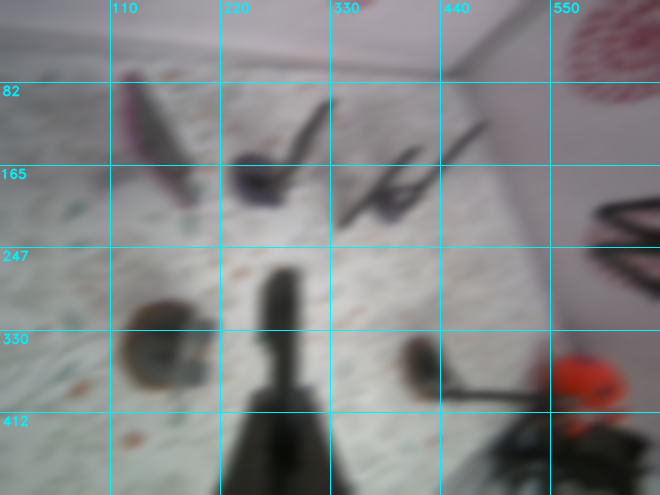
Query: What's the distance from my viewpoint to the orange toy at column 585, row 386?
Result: Roughly 61.2 cm
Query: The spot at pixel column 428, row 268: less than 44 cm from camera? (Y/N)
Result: N
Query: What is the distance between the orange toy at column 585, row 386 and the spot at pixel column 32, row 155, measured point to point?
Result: Roughly 94.7 cm
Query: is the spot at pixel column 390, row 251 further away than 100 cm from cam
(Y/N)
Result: N
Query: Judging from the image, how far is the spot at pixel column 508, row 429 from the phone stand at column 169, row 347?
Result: Roughly 62.1 cm
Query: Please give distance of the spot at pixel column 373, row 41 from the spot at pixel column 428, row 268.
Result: Roughly 46.2 cm
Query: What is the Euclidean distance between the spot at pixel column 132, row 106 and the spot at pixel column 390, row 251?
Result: Roughly 43.4 cm
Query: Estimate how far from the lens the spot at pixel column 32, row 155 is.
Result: Roughly 26.6 cm
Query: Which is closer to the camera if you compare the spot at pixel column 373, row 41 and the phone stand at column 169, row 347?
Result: The phone stand at column 169, row 347
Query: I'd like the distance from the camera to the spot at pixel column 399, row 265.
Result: Roughly 53.0 cm
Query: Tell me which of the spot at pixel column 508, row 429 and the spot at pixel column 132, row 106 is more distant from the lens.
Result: The spot at pixel column 508, row 429
